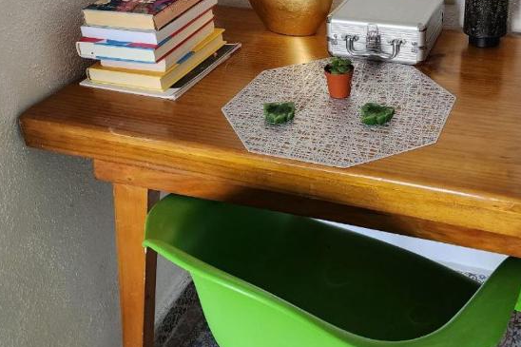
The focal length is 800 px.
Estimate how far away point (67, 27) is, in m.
1.347
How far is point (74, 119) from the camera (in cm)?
123.6
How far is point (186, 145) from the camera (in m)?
1.160
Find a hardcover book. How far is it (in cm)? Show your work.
Pixel: (181, 82)
Edges: (81, 84), (241, 45)
Size in pixels = √((241 - 81)² + (84 - 45)²) = 165 px
True size ≈ 28.1 cm
Distance = focal length · true size / size in pixels = 800 · 28.1 / 165 = 136.2 cm
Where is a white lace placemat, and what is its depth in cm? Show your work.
Pixel: (340, 117)
Edges: (227, 117), (451, 107)
Size in pixels = √((451 - 227)² + (117 - 107)²) = 224 px
True size ≈ 34.6 cm
Distance = focal length · true size / size in pixels = 800 · 34.6 / 224 = 123.6 cm
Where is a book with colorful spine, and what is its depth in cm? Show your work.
Pixel: (152, 35)
Edges: (80, 55), (213, 16)
Size in pixels = √((213 - 80)² + (55 - 16)²) = 139 px
True size ≈ 22.6 cm
Distance = focal length · true size / size in pixels = 800 · 22.6 / 139 = 130.1 cm
